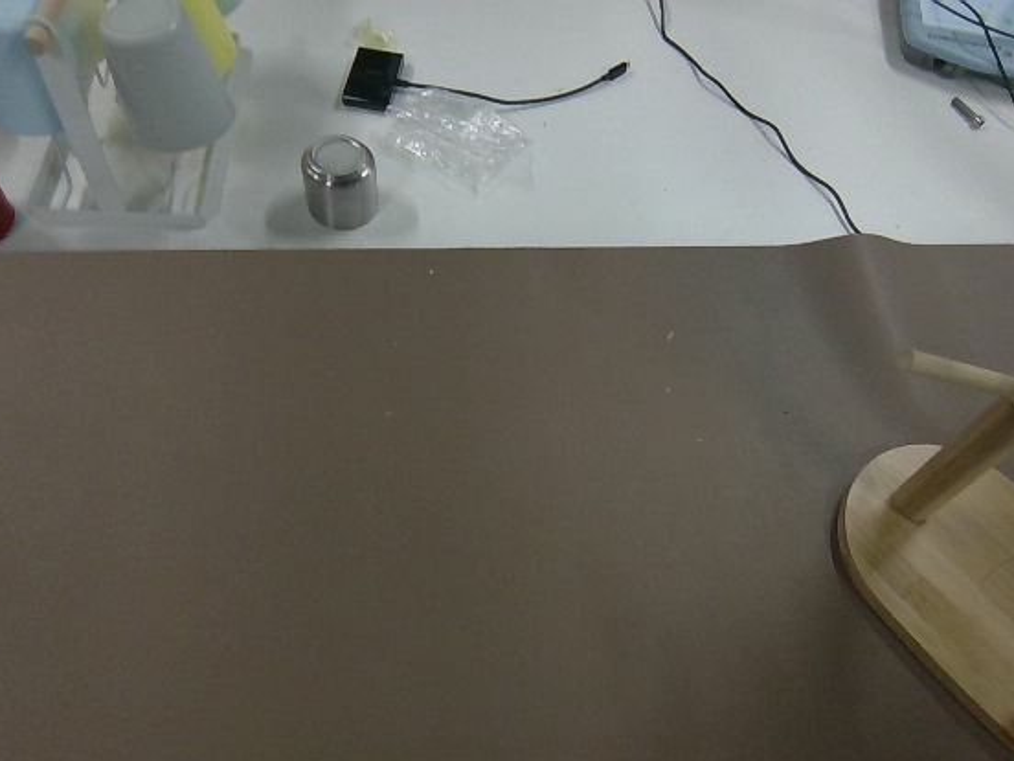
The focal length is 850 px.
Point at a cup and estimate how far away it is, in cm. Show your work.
Position in the image: (168, 83)
Edges: (120, 93), (206, 52)
Size in the image = sqrt((206 - 120)^2 + (93 - 52)^2) = 95 px
Actual size ≈ 6.4 cm
Distance = focal length * actual size / size in the image = 850 * 6.4 / 95 = 57.3 cm
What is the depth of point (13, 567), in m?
0.431
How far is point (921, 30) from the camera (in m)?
0.895
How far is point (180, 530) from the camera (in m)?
0.452
